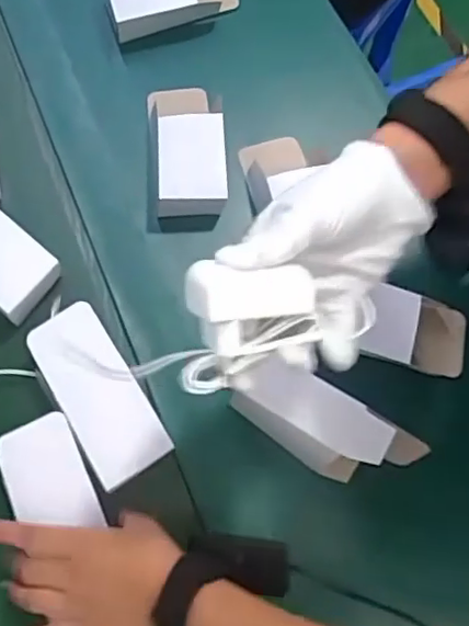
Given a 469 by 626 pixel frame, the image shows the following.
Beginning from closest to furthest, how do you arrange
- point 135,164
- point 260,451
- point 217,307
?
1. point 217,307
2. point 260,451
3. point 135,164

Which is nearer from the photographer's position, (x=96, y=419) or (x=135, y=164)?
(x=96, y=419)

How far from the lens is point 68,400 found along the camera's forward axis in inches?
21.08

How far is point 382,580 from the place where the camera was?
567 mm

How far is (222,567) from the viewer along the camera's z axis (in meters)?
0.448

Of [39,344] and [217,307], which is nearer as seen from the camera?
[217,307]

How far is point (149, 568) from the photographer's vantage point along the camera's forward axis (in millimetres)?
458

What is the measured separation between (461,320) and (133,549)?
35.0cm

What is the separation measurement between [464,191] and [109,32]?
0.480 m

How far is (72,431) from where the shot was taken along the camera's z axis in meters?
0.531

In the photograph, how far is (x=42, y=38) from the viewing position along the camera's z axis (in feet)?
2.209

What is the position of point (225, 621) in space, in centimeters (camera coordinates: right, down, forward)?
(-0.8, 17.5, 40.8)

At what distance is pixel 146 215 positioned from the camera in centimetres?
63.2

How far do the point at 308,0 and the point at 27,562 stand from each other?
60.9 centimetres

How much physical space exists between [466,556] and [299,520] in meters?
0.131

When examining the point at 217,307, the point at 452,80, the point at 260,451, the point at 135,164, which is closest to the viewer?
the point at 217,307

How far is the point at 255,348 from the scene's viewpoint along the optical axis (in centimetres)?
34.2

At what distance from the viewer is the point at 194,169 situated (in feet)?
1.935

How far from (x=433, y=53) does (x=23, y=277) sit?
136.1 cm

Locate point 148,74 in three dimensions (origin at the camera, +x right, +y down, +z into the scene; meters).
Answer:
(-0.092, -0.259, 0.670)

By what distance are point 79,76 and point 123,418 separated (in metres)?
0.371

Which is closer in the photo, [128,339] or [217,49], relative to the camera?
[128,339]

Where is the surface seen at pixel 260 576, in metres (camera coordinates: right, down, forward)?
(0.014, 0.164, 0.447)
